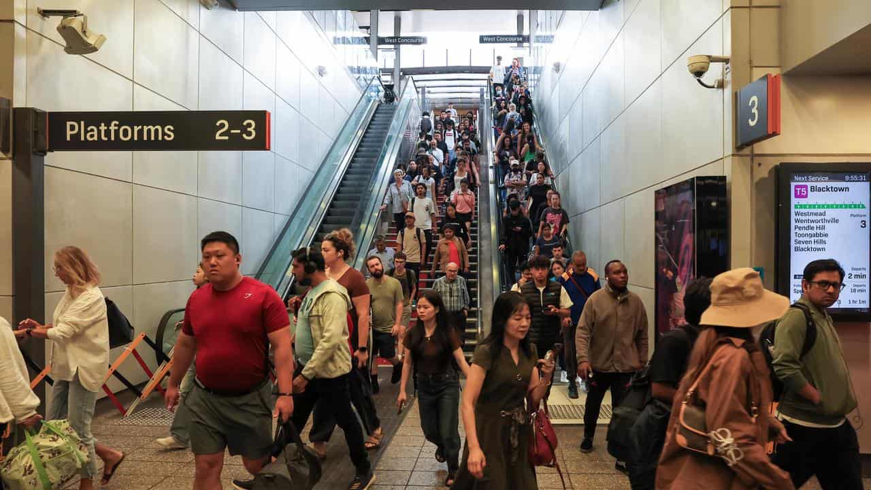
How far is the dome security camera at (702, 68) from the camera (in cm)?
571.9
